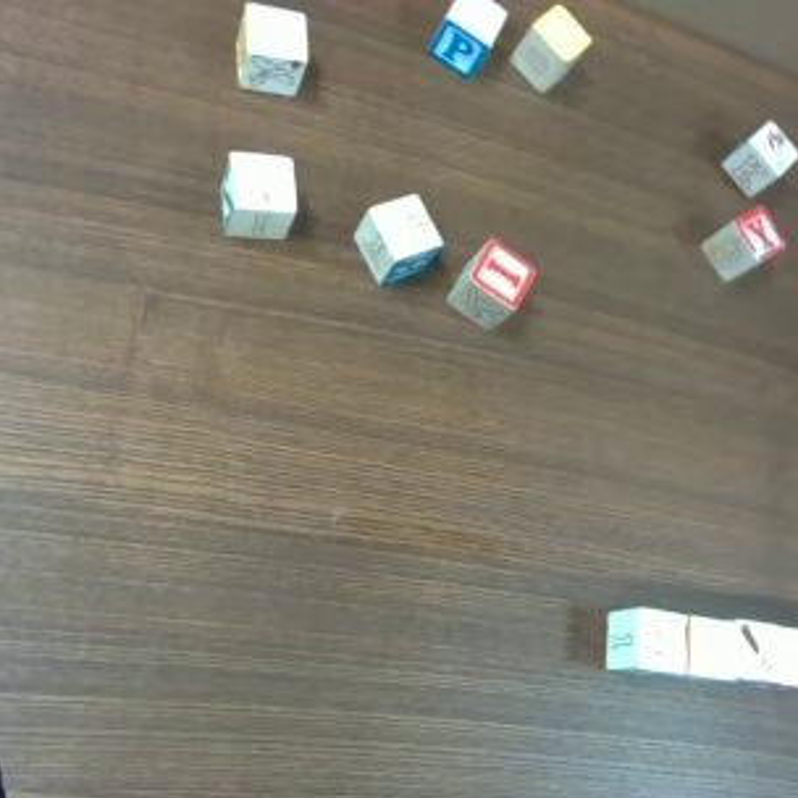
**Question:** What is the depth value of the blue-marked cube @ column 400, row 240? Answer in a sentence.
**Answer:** It's 42.2 centimeters away.

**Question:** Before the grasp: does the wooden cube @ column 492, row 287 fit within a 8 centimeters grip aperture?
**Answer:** yes

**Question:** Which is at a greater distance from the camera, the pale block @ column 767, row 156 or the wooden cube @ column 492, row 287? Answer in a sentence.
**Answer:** The pale block is the farther one.

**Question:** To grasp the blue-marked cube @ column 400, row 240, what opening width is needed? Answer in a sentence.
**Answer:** That'd be about 3.7 centimeters.

